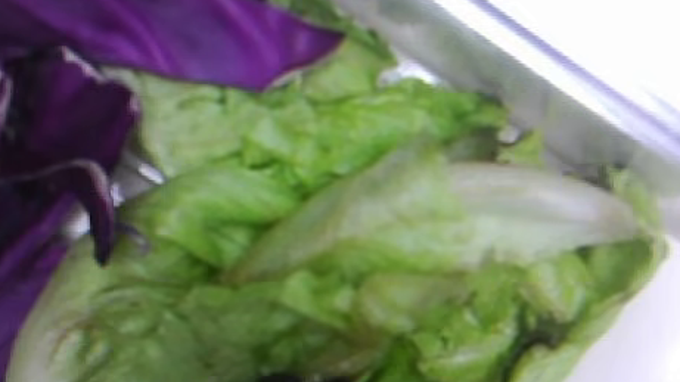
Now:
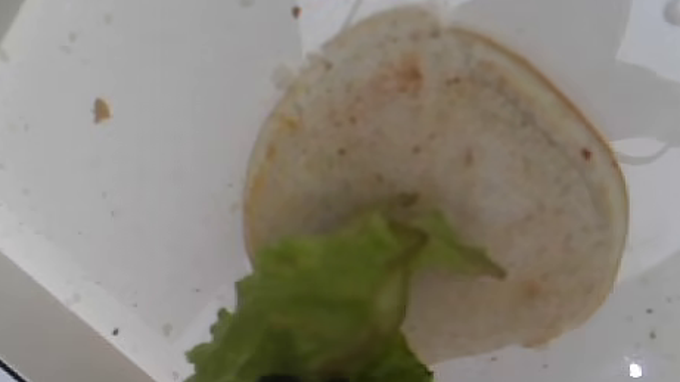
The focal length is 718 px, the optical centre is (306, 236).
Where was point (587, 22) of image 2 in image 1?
out of view
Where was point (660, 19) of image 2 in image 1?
out of view
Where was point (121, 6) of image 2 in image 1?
out of view
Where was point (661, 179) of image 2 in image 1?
out of view
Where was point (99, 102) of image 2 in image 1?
out of view
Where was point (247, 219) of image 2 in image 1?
out of view
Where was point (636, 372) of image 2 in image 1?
out of view
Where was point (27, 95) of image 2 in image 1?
out of view
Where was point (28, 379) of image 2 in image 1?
out of view
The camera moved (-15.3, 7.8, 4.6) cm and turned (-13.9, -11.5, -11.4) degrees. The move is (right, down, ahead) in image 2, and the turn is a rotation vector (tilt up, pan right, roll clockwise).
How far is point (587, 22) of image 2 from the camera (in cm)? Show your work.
In image 1: out of view, so can't triangulate
Depth by eye ≈ 15.5 cm
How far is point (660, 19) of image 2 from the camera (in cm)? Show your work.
In image 1: out of view, so can't triangulate
Depth by eye ≈ 15.1 cm
